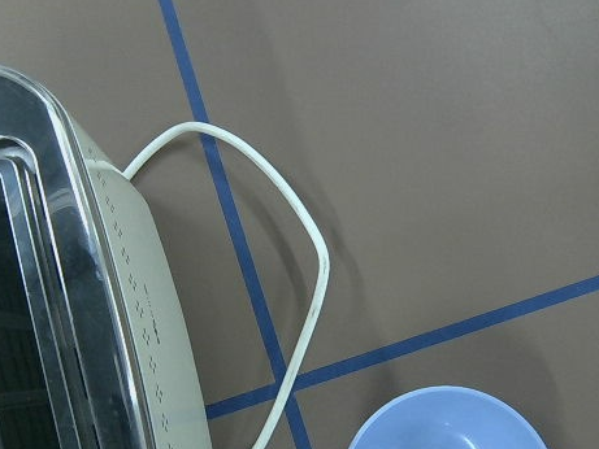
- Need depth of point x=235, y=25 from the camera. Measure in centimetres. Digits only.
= 48.3
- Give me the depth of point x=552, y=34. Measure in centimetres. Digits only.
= 48.1
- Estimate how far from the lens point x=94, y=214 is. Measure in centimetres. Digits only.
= 26.7
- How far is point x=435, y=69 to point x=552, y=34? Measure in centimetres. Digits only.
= 9.9
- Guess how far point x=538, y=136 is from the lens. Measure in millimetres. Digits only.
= 462
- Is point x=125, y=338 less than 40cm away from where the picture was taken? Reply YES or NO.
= YES
